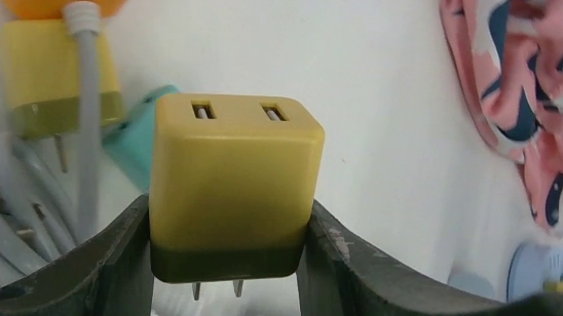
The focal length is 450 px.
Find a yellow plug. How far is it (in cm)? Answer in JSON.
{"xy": [236, 143], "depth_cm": 10.3}
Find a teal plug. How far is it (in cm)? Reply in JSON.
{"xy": [127, 143], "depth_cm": 19.2}
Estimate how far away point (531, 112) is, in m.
0.402
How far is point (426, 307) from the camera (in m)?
0.059
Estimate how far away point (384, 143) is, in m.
0.345
